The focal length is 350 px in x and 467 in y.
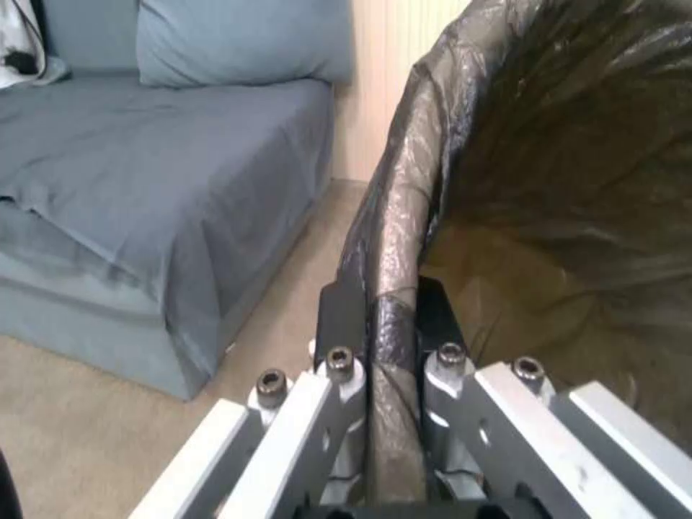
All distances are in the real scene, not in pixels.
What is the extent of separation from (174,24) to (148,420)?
0.779m

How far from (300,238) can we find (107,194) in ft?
1.778

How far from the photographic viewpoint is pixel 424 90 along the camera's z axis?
0.127 meters

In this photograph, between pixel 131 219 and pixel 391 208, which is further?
pixel 131 219

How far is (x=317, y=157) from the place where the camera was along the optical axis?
3.124 feet

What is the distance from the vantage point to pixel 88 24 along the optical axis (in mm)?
1123

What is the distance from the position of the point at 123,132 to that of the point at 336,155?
2.130ft

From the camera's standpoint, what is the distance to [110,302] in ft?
1.869

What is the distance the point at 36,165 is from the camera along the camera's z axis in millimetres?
654

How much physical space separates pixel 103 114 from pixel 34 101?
0.288 m

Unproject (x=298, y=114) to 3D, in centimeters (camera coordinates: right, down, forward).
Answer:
(-11.7, -26.8, 84.9)

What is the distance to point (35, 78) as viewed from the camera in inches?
44.54

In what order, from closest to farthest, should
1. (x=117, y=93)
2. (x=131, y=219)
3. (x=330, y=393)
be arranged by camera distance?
(x=330, y=393) < (x=131, y=219) < (x=117, y=93)

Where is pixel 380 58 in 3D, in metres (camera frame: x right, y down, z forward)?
(0.100, -0.454, 1.043)

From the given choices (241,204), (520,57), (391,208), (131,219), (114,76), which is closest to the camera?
(391,208)

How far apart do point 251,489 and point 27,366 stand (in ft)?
3.115

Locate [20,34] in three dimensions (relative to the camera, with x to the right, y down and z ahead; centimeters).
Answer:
(-104.3, -55.1, 111.8)

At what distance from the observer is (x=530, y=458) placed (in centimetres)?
7.0

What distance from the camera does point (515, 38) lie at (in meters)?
0.138

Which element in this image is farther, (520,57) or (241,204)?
(241,204)

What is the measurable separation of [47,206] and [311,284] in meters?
0.528

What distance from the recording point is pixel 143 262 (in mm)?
514

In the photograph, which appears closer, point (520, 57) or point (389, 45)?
point (520, 57)
